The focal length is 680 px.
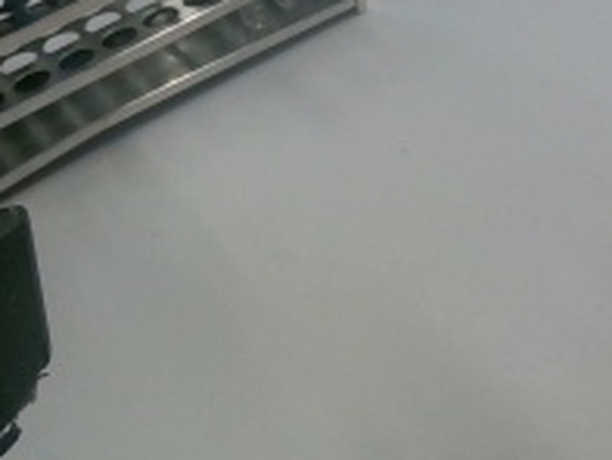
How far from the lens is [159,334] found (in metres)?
0.253

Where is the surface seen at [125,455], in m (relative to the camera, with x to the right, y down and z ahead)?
(-0.058, 0.073, 0.220)

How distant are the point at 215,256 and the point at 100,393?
0.224ft

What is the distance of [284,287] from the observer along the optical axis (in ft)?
0.835

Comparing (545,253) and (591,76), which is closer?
(545,253)

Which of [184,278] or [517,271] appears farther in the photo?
[184,278]

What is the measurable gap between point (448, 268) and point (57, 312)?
0.508 ft

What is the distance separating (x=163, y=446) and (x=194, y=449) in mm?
11

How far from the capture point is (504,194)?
10.33 inches

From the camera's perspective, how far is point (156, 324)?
0.839 ft

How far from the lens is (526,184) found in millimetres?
263

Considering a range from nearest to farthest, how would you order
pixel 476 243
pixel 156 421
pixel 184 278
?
1. pixel 156 421
2. pixel 476 243
3. pixel 184 278

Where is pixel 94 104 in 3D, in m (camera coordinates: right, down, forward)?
(-0.104, -0.062, 0.337)

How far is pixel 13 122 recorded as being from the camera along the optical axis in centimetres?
33.2

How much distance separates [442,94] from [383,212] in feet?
0.260

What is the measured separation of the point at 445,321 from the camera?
22.8 centimetres

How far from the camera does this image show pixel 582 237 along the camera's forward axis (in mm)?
239

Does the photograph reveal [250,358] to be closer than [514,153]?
Yes

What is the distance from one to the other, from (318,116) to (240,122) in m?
0.040

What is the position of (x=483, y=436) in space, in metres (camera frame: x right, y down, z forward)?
(0.052, 0.061, 0.197)

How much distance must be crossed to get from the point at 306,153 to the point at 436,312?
108mm

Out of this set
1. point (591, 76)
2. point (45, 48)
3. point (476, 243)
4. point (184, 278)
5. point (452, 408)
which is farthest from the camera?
point (45, 48)

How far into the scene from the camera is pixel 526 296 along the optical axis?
227 mm
